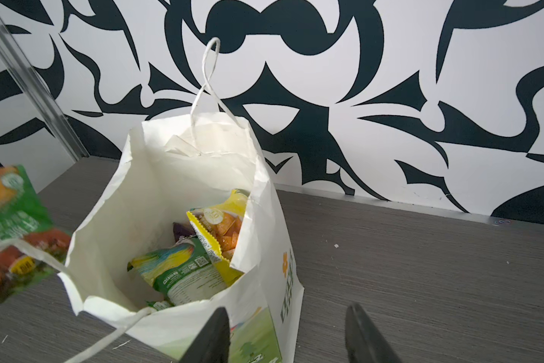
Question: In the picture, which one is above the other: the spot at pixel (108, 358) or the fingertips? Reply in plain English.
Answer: The fingertips appear above the spot at pixel (108, 358) in the picture.

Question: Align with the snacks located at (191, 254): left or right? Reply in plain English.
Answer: Left.

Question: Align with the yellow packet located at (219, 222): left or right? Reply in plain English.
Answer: Left.

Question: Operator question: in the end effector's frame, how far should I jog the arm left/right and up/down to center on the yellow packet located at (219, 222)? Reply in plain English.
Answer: Move 6.6 cm left and 7.4 cm down.

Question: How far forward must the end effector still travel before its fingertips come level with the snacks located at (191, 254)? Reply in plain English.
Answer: The snacks located at (191, 254) are 16.6 cm ahead.

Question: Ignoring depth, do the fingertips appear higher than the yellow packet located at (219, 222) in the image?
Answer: No.

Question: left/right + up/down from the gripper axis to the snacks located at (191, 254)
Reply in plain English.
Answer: Move the gripper 10.9 cm left and 13.1 cm down.

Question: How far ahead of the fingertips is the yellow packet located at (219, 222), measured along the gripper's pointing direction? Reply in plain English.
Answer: Estimated 14.7 cm.

